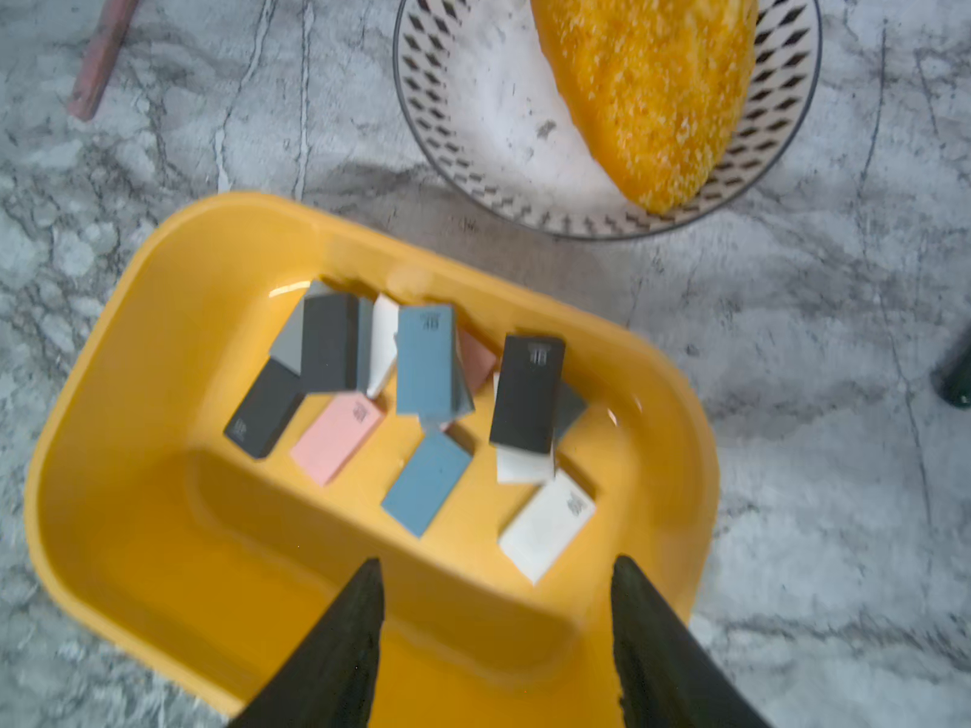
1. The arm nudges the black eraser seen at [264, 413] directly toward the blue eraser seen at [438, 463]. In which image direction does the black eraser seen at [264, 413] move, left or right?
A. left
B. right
B.
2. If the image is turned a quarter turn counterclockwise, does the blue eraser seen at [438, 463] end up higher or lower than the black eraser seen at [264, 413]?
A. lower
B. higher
B.
